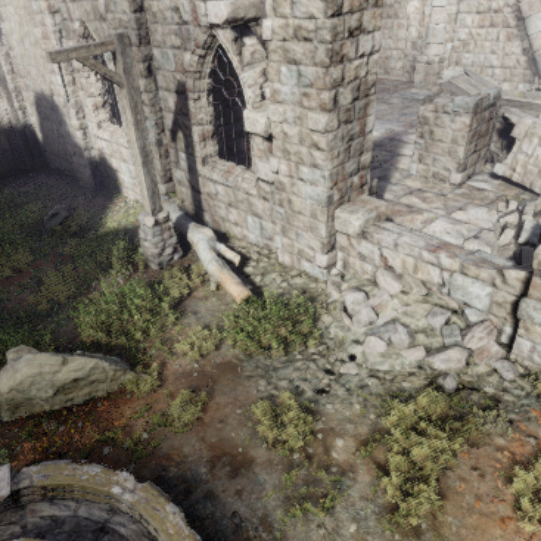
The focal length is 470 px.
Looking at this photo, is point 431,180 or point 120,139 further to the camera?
point 120,139

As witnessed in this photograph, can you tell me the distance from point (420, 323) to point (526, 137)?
644 centimetres

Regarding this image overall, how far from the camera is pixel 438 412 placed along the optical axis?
247 inches

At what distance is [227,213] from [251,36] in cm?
387

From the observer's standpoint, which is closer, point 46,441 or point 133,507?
point 133,507

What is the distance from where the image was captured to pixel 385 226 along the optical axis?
8682mm

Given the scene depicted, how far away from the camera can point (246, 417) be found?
261 inches

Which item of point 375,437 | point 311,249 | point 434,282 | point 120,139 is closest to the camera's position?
point 375,437

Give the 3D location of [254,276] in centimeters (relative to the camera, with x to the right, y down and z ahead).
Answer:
(-36, 12, 974)

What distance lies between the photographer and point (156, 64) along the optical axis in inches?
422

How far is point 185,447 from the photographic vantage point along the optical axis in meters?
6.28

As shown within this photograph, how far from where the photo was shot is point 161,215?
1008 cm

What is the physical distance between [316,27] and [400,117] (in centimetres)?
1114

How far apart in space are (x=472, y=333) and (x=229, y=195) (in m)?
6.07

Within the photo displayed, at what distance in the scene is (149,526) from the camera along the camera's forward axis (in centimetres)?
506

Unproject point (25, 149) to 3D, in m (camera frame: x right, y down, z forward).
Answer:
(-10.18, -5.02, 18.84)

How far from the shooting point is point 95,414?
693cm

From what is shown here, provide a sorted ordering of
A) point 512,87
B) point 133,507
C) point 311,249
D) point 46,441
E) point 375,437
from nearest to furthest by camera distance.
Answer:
point 133,507 → point 375,437 → point 46,441 → point 311,249 → point 512,87

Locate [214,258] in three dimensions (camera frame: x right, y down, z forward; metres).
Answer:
(-1.16, -0.24, 9.48)

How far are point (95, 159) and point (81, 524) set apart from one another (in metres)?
12.8

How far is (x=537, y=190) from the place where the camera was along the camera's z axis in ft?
37.0

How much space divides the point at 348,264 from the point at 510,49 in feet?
48.3

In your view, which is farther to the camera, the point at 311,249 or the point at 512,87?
the point at 512,87
